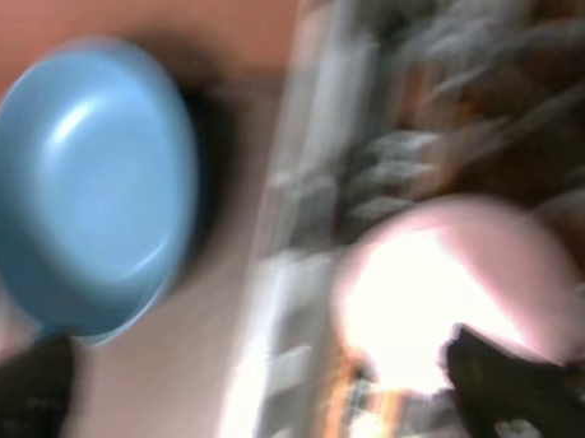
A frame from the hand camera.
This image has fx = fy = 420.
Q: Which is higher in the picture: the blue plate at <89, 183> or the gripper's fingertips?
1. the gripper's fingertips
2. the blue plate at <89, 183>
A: 2. the blue plate at <89, 183>
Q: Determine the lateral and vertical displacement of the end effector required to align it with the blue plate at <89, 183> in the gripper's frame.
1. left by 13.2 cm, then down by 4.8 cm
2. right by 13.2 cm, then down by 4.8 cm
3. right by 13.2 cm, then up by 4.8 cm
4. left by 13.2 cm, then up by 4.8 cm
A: 1. left by 13.2 cm, then down by 4.8 cm
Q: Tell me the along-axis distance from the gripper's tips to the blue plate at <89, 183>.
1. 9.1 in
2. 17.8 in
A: 1. 9.1 in
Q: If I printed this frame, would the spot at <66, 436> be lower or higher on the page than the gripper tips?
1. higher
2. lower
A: 2. lower
